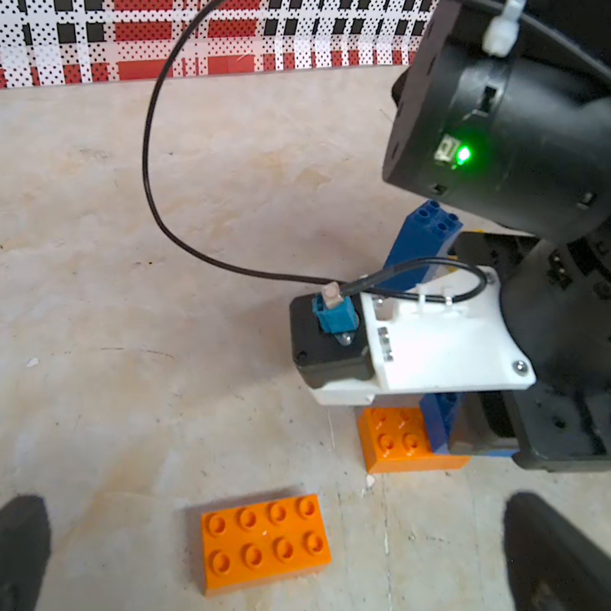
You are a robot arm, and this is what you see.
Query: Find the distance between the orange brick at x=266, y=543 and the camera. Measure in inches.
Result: Roughly 9.4 in.
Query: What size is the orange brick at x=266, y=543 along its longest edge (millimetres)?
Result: I'd put the orange brick at x=266, y=543 at 63 mm.
